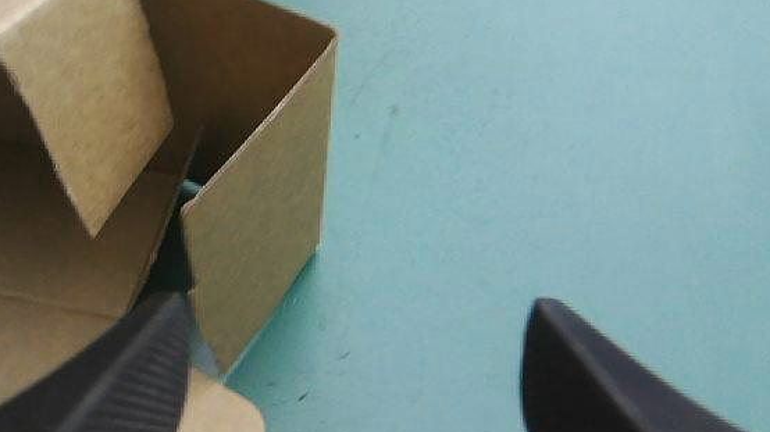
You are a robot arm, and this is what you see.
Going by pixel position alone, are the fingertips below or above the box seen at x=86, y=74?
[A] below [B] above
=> A
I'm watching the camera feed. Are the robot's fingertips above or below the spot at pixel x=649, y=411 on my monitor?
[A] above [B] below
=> A
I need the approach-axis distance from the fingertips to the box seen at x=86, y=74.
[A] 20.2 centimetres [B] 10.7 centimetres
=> A
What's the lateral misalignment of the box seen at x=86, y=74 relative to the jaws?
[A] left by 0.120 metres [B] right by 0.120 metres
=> A
